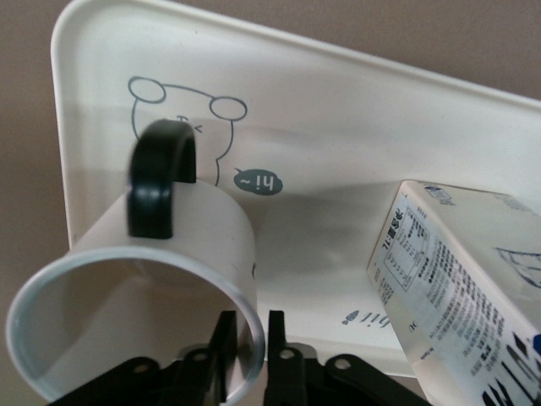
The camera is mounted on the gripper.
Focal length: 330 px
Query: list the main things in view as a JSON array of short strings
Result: ["white mug with black handle", "white tray with cartoon drawing", "white box with printed text", "black gripper fingers"]
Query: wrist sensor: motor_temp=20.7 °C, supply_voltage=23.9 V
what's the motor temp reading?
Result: The motor temperature reads 20.7 °C.
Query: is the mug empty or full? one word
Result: Empty
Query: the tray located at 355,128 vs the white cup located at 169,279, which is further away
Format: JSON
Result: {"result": "white cup"}
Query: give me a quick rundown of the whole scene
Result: A white tray with a line-drawn cartoon animal sits on a brownish-grey surface. A white mug with a black handle is on the left, and a white box with printed text is on the right. The black gripper fingers reach in from the bottom edge, overlapping the mug's rim in the view.
